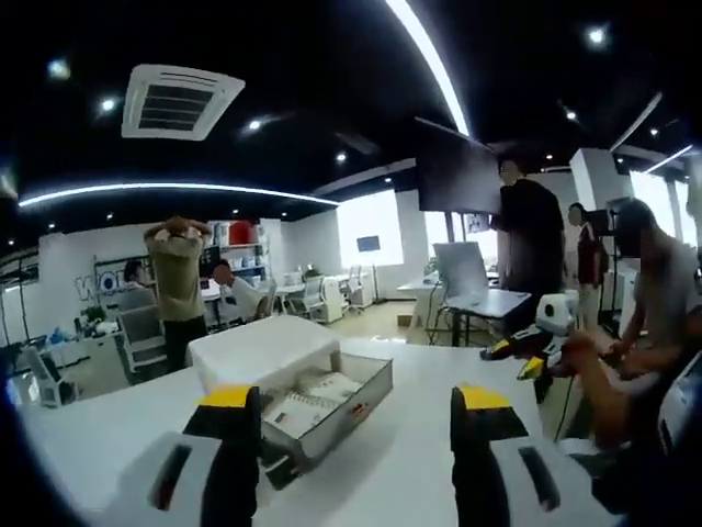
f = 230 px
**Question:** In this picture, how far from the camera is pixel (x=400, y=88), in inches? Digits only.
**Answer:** 73.8

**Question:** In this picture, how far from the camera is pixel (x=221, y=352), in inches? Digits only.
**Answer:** 11.5

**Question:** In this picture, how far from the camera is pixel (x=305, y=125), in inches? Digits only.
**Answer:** 98.4

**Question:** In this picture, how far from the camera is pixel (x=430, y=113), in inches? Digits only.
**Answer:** 92.6

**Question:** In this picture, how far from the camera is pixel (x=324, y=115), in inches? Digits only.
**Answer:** 92.4

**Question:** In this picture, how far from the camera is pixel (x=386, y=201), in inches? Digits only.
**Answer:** 196.0

